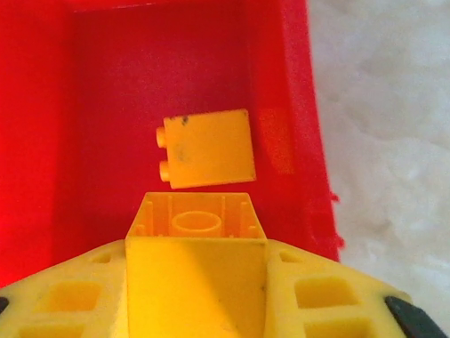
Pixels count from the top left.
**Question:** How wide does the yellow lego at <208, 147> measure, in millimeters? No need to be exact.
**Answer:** ~37 millimeters

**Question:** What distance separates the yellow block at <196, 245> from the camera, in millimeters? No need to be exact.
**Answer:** ~73 millimeters

